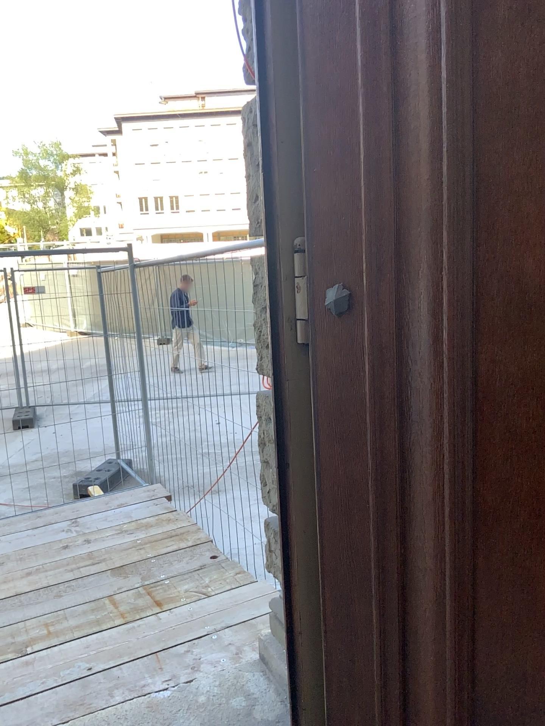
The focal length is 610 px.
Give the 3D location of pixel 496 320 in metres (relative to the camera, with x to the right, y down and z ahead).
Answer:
(0.39, -0.06, 1.04)

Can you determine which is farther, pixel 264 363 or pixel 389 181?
pixel 264 363

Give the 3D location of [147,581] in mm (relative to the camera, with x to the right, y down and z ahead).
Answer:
(-634, 1161, 3102)

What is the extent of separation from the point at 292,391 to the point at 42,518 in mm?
3191

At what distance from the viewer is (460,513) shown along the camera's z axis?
112 cm

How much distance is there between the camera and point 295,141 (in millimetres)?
1271

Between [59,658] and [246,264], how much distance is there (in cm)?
190

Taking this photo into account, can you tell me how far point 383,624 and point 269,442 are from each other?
0.46m

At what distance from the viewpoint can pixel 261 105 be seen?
1327 mm

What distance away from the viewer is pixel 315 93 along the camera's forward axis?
1.20 metres

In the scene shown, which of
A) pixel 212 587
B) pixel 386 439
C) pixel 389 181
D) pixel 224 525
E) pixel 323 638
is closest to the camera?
pixel 389 181

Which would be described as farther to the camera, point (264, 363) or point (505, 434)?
point (264, 363)

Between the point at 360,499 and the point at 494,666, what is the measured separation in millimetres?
387

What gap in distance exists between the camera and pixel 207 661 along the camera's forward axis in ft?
7.98

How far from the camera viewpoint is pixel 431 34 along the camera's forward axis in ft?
3.36

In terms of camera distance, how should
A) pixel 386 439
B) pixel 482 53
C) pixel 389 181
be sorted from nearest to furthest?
pixel 482 53, pixel 389 181, pixel 386 439

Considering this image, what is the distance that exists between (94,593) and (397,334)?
98.2 inches

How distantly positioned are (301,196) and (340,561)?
0.80 meters

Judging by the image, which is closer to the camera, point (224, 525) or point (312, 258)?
point (312, 258)

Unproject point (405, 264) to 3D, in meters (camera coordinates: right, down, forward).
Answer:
(0.25, -0.17, 1.13)

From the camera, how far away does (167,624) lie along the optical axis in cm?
269

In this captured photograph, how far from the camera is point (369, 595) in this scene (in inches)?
50.5

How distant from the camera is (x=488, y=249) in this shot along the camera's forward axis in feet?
3.37
